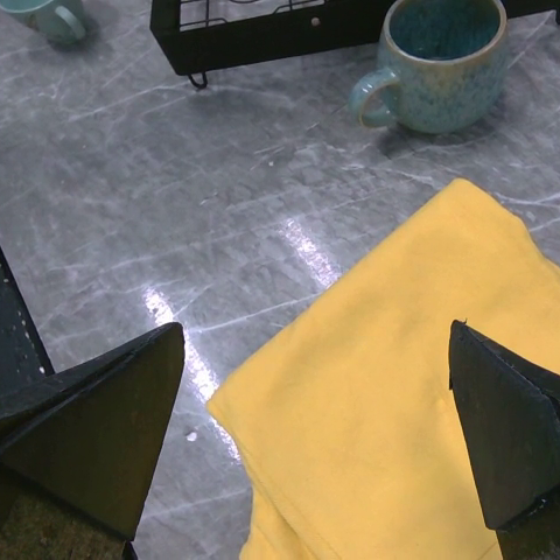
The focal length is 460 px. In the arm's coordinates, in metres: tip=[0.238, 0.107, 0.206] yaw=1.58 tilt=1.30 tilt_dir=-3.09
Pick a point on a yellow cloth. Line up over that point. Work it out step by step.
Yellow cloth: pixel (340, 417)
Going straight down, the gripper lands at: (362, 409)
Offset right in the picture ≈ -0.015 m
Offset up in the picture ≈ -0.005 m
Picture right, in the arm's axes = (cos(yaw), sin(yaw)) = (cos(1.58), sin(1.58)) = (-0.009, 1.000)
Picture up, in the arm's axes = (-sin(yaw), cos(yaw)) = (-1.000, -0.009)
Move = offset right · picture right + offset up · picture up = -0.015 · (-0.009, 1.000) + (-0.005) · (-1.000, -0.009) = (0.005, -0.015) m
Goal = tip + move = (0.238, 0.107) + (0.005, -0.015) = (0.243, 0.092) m
Distance to move = √(0.005² + (-0.015)²) = 0.016 m
Lined up to begin with (within 0.02 m)? 0.016 < 0.02, so yes
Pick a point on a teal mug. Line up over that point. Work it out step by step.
Teal mug: pixel (435, 81)
Going straight down, the gripper lands at: (362, 409)
Offset right in the picture ≈ 0.065 m
Offset up in the picture ≈ 0.230 m
Picture right, in the arm's axes = (cos(yaw), sin(yaw)) = (cos(1.58), sin(1.58)) = (-0.009, 1.000)
Picture up, in the arm's axes = (-sin(yaw), cos(yaw)) = (-1.000, -0.009)
Move = offset right · picture right + offset up · picture up = 0.065 · (-0.009, 1.000) + 0.230 · (-1.000, -0.009) = (-0.231, 0.063) m
Goal = tip + move = (0.238, 0.107) + (-0.231, 0.063) = (0.007, 0.170) m
Distance to move = √((-0.231)² + 0.063²) = 0.239 m
Lined up to begin with (within 0.02 m)? 0.239 ≥ 0.02, so no
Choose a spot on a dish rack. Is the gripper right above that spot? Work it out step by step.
Dish rack: pixel (205, 35)
Going straight down, the gripper lands at: (362, 409)
Offset right in the picture ≈ -0.131 m
Offset up in the picture ≈ 0.326 m
Picture right, in the arm's axes = (cos(yaw), sin(yaw)) = (cos(1.58), sin(1.58)) = (-0.009, 1.000)
Picture up, in the arm's axes = (-sin(yaw), cos(yaw)) = (-1.000, -0.009)
Move = offset right · picture right + offset up · picture up = -0.131 · (-0.009, 1.000) + 0.326 · (-1.000, -0.009) = (-0.325, -0.134) m
Goal = tip + move = (0.238, 0.107) + (-0.325, -0.134) = (-0.087, -0.027) m
Distance to move = √((-0.325)² + (-0.134)²) = 0.352 m
Lined up (within 0.02 m)? 0.352 ≥ 0.02, so no
